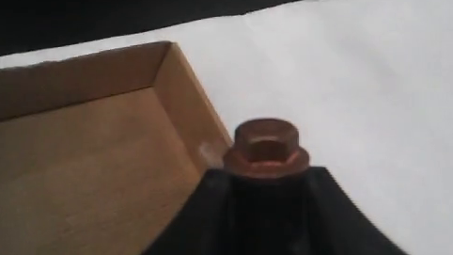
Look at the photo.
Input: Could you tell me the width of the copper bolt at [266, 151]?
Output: I'd say 17 mm.
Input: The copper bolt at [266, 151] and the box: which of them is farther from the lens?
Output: Farther: the box
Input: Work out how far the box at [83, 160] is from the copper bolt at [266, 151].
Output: roughly 211 mm
